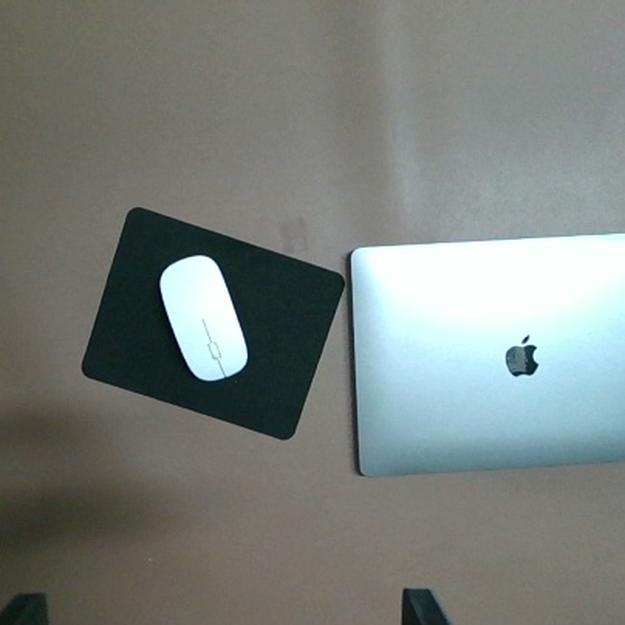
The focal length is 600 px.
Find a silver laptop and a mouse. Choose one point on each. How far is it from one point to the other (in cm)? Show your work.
Silver laptop: at (506, 355), depth: about 54.6 cm
Mouse: at (197, 302), depth: about 52.5 cm
Difference across the image: about 28.4 cm
Depth difference = 54.6 - 52.5 = 2.1 cm
Distance = sqrt(difference across the image^2 + depth difference^2) = sqrt(28.4^2 + 2.1^2) = 28.5 cm
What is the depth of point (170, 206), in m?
0.536
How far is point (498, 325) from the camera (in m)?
0.543
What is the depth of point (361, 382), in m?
0.548
